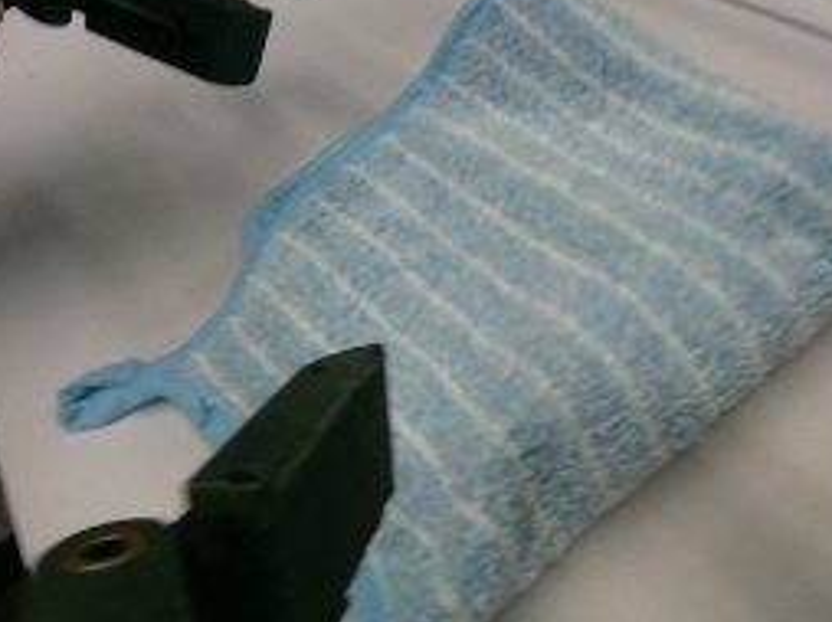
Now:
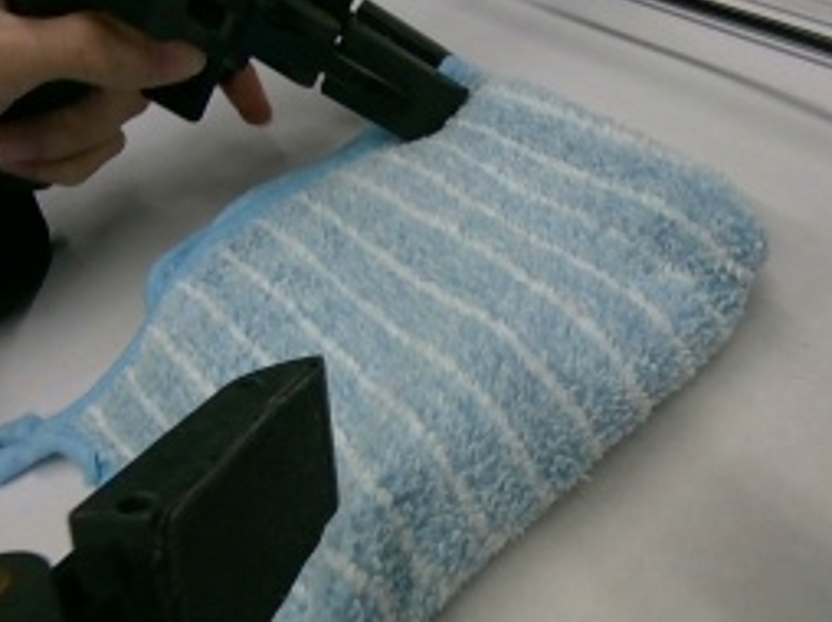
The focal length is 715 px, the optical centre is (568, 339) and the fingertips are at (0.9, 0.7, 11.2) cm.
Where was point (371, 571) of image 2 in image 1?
[501, 521]
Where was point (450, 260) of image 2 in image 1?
[564, 219]
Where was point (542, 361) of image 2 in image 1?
[666, 323]
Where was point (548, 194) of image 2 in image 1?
[660, 155]
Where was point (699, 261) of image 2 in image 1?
[823, 229]
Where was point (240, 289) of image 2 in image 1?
[343, 241]
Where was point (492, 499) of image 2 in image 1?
[615, 456]
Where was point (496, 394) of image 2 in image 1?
[621, 354]
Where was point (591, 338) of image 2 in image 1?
[715, 302]
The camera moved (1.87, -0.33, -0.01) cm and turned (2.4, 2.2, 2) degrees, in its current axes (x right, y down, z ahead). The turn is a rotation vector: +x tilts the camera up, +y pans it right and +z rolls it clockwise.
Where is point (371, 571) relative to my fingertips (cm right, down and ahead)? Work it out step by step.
Same point in image 1: (501, 521)
Lens distortion: small
Without the rotation = (501, 521) rotated by (-2.4, -2.2, -2) degrees = (479, 557)
Parallax in x = 479 - 371 = 108 px
Pixels from centre = 479 - 568 = -89 px
Depth = (focal length · move right - pixels from centre · move ahead) / parallax = (715 · 1.87 - (-89) · (-0.01)) / 108 = (1337.05 - 0.89) / 108 = 1336.16 / 108 = 12.4 cm
Right of the camera = (x - centre x) · depth / focal length = (371 - 568) · 12.4 / 715 = -3.4 cm
Down from the camera = (y - centre y) · depth / focal length = (571 - 339) · 12.4 / 715 = 4.0 cm
Offset = (right, down, depth) - fingertips = (-3.4, 4.0, 12.4) - (0.9, 0.7, 11.2) = (-4.3, 3.3, 1.2) cm
Would the fingertips close on that exact spot? no
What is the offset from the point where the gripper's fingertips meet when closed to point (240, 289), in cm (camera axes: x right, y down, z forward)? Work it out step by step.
Same point in image 1: (343, 241)
Lens distortion: small
Without the rotation = (343, 241) rotated by (-2.4, -2.2, -2) degrees = (311, 279)
Parallax in x = 311 - 240 = 71 px
Pixels from centre = 311 - 568 = -257 px
Depth = (focal length · move right - pixels from centre · move ahead) / parallax = (715 · 1.87 - (-257) · (-0.01)) / 71 = (1337.05 - 2.57) / 71 = 1334.48 / 71 = 18.8 cm
Right of the camera = (x - centre x) · depth / focal length = (240 - 568) · 18.8 / 715 = -8.6 cm
Down from the camera = (y - centre y) · depth / focal length = (289 - 339) · 18.8 / 715 = -1.3 cm
Offset = (right, down, depth) - fingertips = (-8.6, -1.3, 18.8) - (0.9, 0.7, 11.2) = (-9.5, -2.0, 7.6) cm
Would the fingertips close on that exact spot? no
